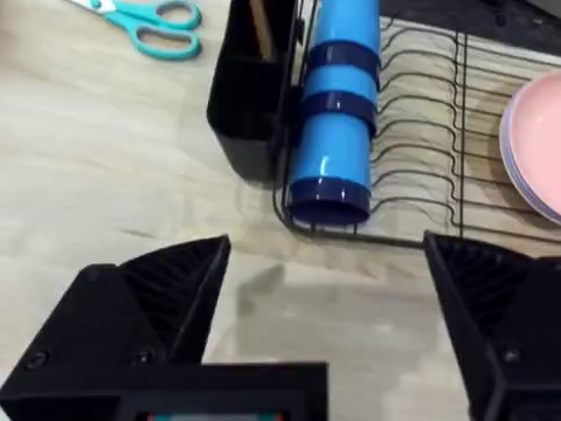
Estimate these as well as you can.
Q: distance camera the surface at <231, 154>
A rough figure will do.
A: 35cm
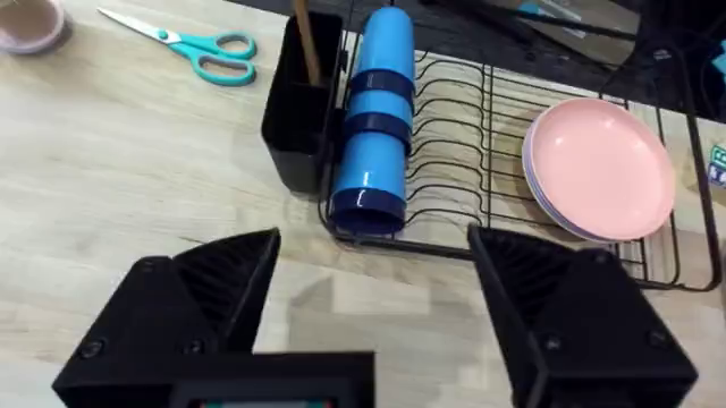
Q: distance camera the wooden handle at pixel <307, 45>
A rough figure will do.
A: 40cm
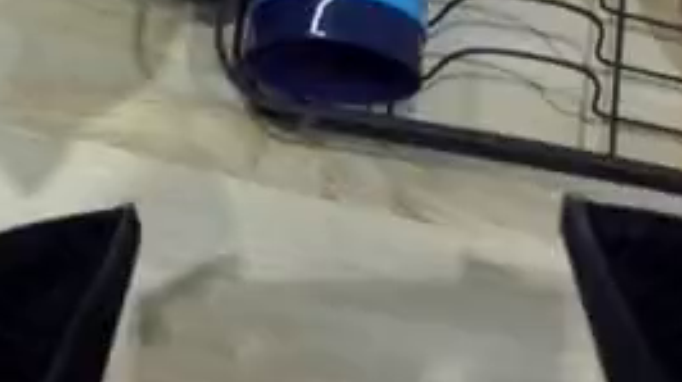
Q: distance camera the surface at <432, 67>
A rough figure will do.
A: 46cm
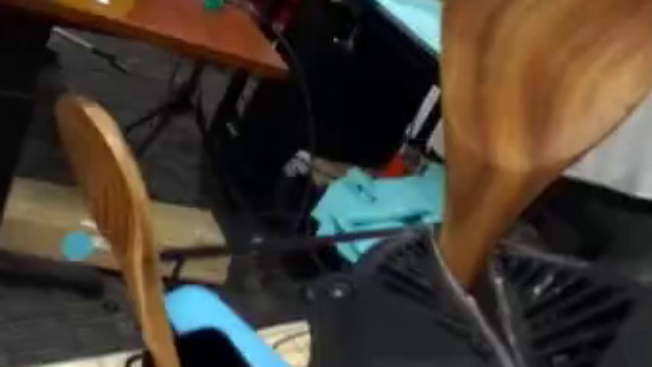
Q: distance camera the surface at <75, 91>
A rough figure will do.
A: 265cm
